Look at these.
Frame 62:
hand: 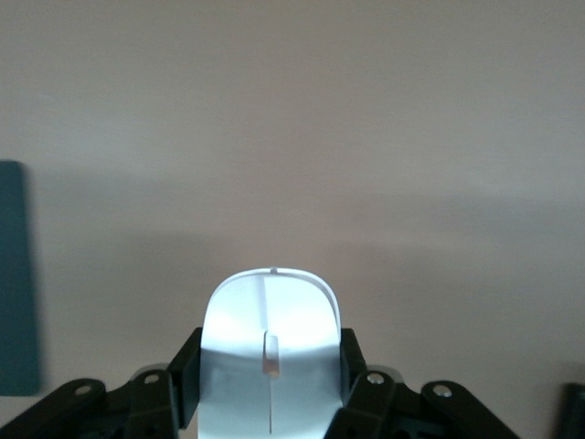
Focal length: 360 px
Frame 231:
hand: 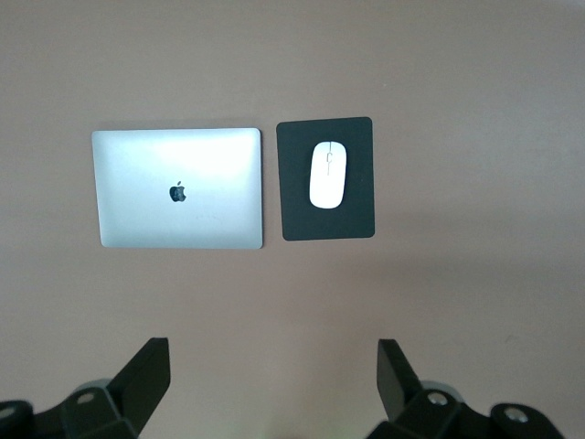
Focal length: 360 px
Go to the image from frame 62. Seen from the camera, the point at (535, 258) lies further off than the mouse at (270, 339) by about 157 mm.
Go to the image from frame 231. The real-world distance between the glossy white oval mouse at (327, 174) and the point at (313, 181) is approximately 26 mm.
